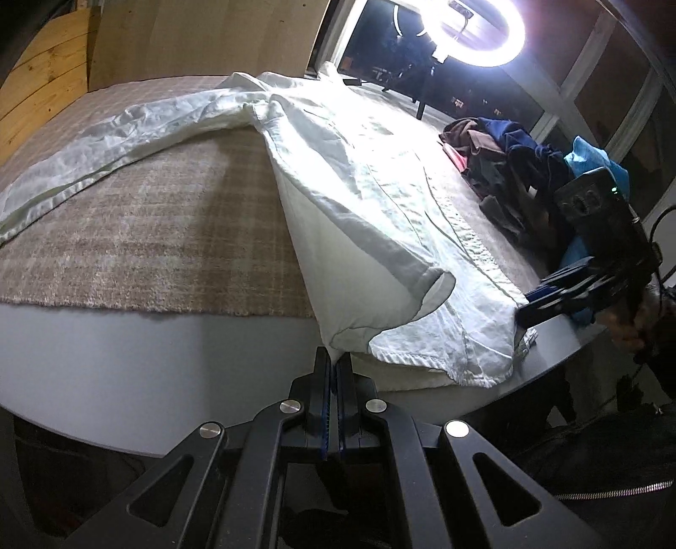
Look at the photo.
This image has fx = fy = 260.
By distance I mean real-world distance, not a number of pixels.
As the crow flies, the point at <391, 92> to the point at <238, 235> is 29.4in.
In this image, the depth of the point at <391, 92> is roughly 24.1in.
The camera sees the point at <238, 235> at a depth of 6.6in.
